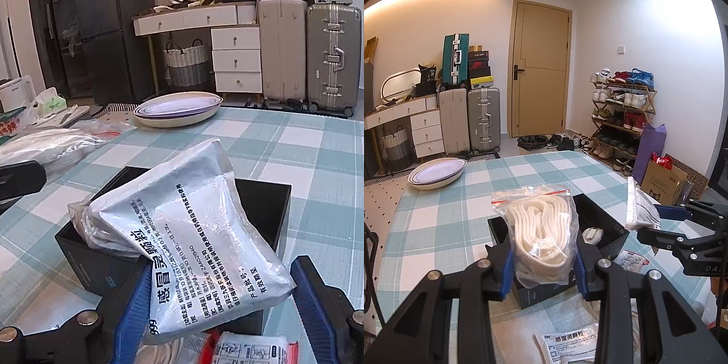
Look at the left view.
How far does the white medicine packet at column 206, row 242 lie from the point of view of this shot? Give it in metres.

0.113

How far off is the black box at column 272, row 209 from whoever took this picture? Give it in metres.

0.255

Please tell me the depth of the spot at pixel column 93, row 172 as seen from the camera. Give it in metres.

0.476

Between the spot at pixel column 283, row 359 and the spot at pixel column 97, row 31, what's closest to the camera?

spot at pixel column 283, row 359

What is the depth value of the spot at pixel column 282, row 89? Give it in metres.

1.776

